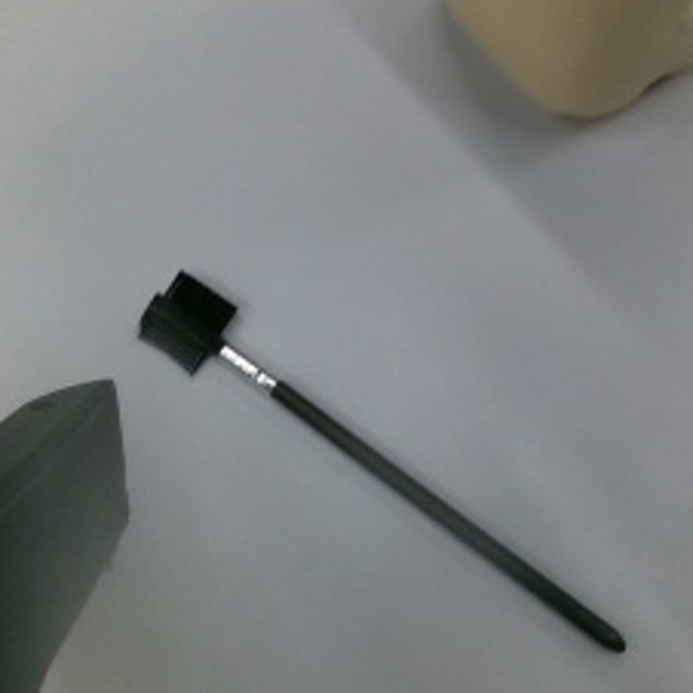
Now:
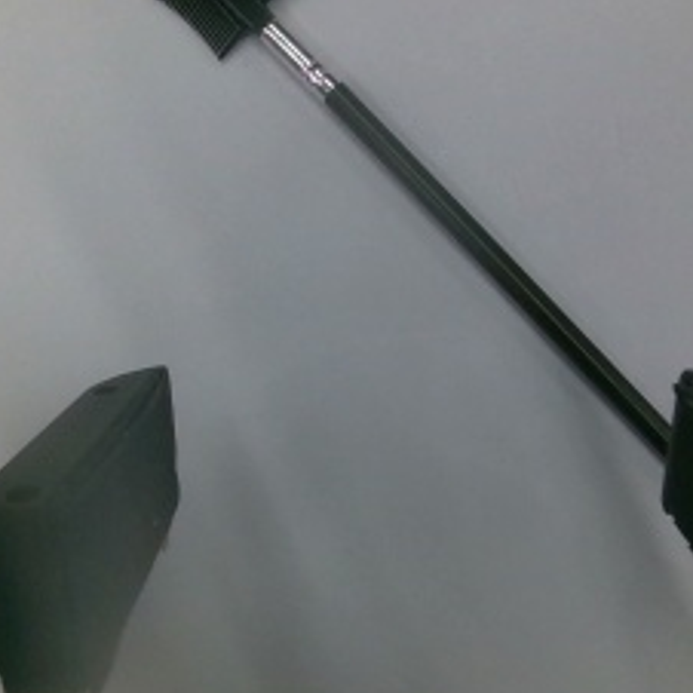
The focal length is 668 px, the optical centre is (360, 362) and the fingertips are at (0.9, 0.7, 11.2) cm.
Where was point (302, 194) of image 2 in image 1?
[262, 465]
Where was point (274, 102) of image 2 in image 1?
[232, 399]
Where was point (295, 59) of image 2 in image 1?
[245, 369]
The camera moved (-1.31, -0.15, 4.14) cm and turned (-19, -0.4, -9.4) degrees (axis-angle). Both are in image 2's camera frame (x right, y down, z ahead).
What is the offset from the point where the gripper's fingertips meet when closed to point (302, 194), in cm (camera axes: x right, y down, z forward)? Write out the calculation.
Match in image 1: (262, 465)
Lens distortion: small
Without the rotation = (262, 465) rotated by (19, 0.4, 9.4) degrees = (269, 225)
Shift in x = 269 − 302 = -33 px
Pixels from centre = 269 − 360 = -91 px
Depth = (focal length × move right − pixels from centre × move ahead) / shift = (668 × (-1.31) − (-91) × 4.14) / (-33) = (-875.08 − (-376.74)) / (-33) = -498.34 / (-33) = 15.1 cm
Right of the camera = (x − centre x) × depth / focal length = (302 − 360) × 15.1 / 668 = -1.3 cm
Down from the camera = (y − centre y) × depth / focal length = (194 − 362) × 15.1 / 668 = -3.8 cm
Offset = (right, down, depth) − fingertips = (-1.3, -3.8, 15.1) − (0.9, 0.7, 11.2) = (-2.2, -4.5, 3.9) cm
Between the fingers? no
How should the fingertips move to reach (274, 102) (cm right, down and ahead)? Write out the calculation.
Match in image 1: (232, 399)
Lens distortion: small
Without the rotation = (232, 399) rotated by (19, 0.4, 9.4) degrees = (246, 151)
Shift in y = 151 − 102 = 49 px
Pixels from centre = 151 − 362 = -211 px
Depth = (focal length × move down − pixels from centre × move ahead) / shift = (668 × (-0.15) − (-211) × 4.14) / 49 = (-100.2 − (-873.54)) / 49 = 773.34 / 49 = 15.8 cm
Right of the camera = (x − centre x) × depth / focal length = (274 − 360) × 15.8 / 668 = -2.0 cm
Down from the camera = (y − centre y) × depth / focal length = (102 − 362) × 15.8 / 668 = -6.1 cm
Offset = (right, down, depth) − fingertips = (-2.0, -6.1, 15.8) − (0.9, 0.7, 11.2) = (-2.9, -6.8, 4.6) cm
Between the fingers? no
